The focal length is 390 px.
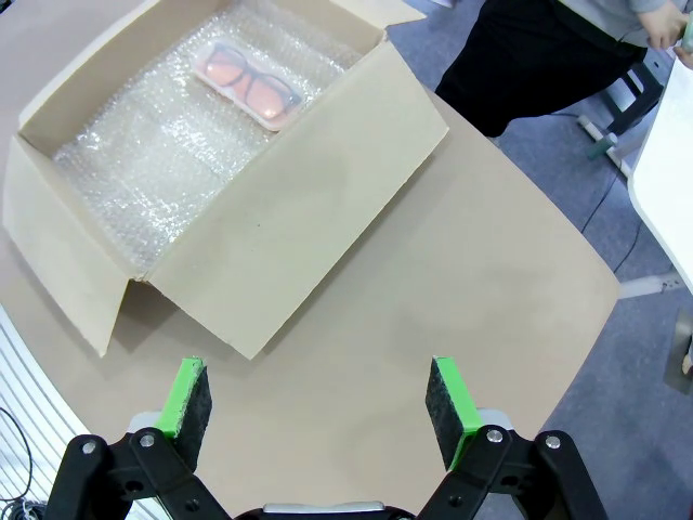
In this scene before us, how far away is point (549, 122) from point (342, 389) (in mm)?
1701

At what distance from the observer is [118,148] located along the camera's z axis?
1.329 ft

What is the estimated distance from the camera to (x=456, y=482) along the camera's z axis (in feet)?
0.25

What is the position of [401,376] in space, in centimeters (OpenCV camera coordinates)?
(5.8, 11.7, 41.0)

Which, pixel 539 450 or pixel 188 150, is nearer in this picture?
pixel 539 450

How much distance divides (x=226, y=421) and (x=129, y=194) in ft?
0.91

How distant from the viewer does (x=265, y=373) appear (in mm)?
394

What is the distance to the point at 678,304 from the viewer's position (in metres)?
1.52

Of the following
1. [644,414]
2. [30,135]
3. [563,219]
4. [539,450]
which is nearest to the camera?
[539,450]

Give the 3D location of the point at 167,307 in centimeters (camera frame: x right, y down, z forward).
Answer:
(-19.6, 4.2, 39.4)

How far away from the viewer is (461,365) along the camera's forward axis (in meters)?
0.42

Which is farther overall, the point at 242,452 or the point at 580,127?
the point at 580,127

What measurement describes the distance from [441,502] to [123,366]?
0.41m

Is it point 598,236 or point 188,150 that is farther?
point 598,236

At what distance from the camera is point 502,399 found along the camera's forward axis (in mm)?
418

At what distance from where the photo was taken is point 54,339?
371 mm

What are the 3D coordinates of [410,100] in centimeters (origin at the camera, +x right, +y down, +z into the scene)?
(7.0, -18.4, 39.9)

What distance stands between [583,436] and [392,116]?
1.60 m

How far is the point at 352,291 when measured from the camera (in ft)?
1.37

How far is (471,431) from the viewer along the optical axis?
9.6cm

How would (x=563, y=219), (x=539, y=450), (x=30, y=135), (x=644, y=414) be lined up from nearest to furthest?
(x=539, y=450) < (x=30, y=135) < (x=563, y=219) < (x=644, y=414)

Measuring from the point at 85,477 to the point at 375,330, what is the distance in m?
0.36

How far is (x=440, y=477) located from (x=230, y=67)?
549mm
